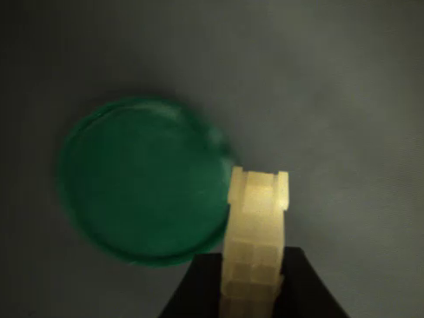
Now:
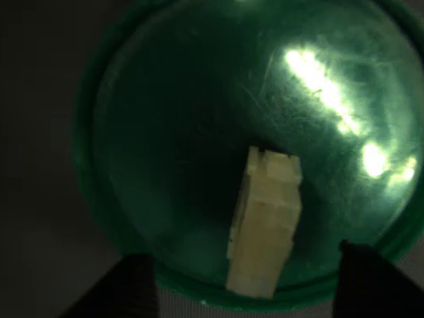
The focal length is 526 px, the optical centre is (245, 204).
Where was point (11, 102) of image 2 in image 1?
out of view
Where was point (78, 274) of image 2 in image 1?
out of view
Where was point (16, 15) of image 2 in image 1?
out of view
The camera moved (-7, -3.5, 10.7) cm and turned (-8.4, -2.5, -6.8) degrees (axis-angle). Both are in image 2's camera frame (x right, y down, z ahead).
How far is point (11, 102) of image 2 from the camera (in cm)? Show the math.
In image 1: out of view, so can't triangulate
Estimated depth ≈ 11.4 cm
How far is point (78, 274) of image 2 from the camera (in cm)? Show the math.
In image 1: out of view, so can't triangulate
Estimated depth ≈ 13.6 cm
